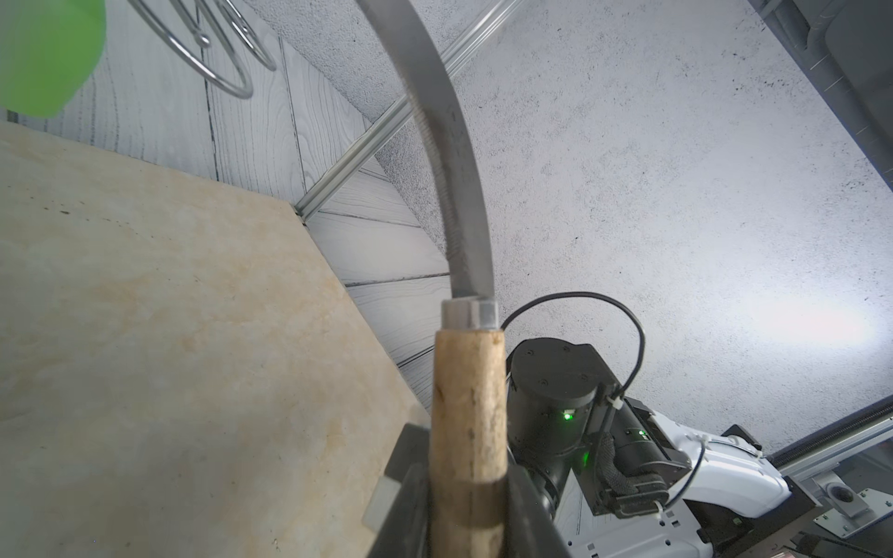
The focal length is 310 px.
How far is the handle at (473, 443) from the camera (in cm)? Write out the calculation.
Real size ≈ 1.8 cm
Edge pixels: (430, 443), (506, 443)
Size in the image = 506 - 430 = 76 px
Distance from the camera = focal length · real size / size in the image = 310 · 1.8 / 76 = 7.3 cm
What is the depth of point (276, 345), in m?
0.443
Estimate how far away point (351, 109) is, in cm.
63.8
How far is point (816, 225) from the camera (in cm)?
55.0
